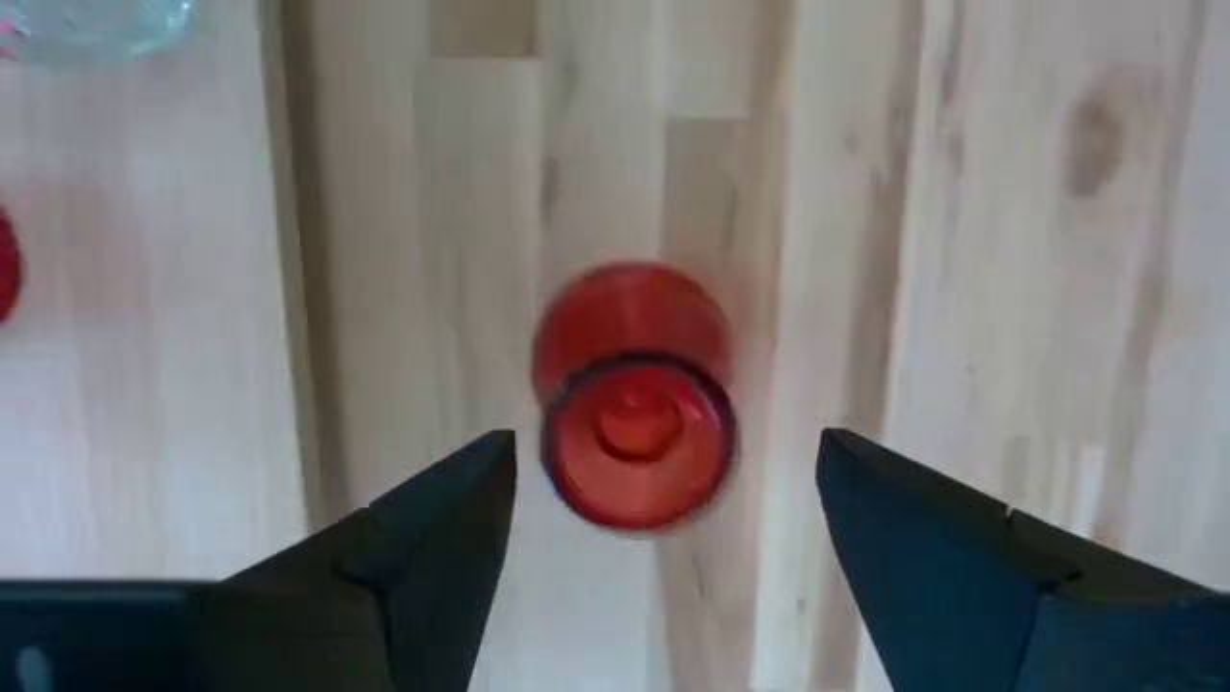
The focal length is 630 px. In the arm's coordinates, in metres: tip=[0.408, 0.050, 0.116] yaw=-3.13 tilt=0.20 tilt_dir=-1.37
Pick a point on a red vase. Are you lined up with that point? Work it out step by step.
Red vase: pixel (642, 431)
Where the gripper would land: (670, 416)
Error right in the image ~ -0.006 m
Error up in the image ~ -0.004 m
Image right, in the arm's axes = (cos(yaw), sin(yaw)) = (cos(-3.13), sin(-3.13)) = (-1.000, -0.012)
Image up, in the arm's axes = (-sin(yaw), cos(yaw)) = (0.012, -1.000)
Move = error right * image right + error up * image up = -0.006 * (-1.000, -0.012) + (-0.004) * (0.012, -1.000) = (0.006, 0.004) m
Target = tip + move = (0.408, 0.050) + (0.006, 0.004) = (0.414, 0.054) m
Distance to move = sqrt(0.006**2 + 0.004**2) = 0.007 m
Lined up (within 0.02 m)? 0.007 < 0.02, so yes
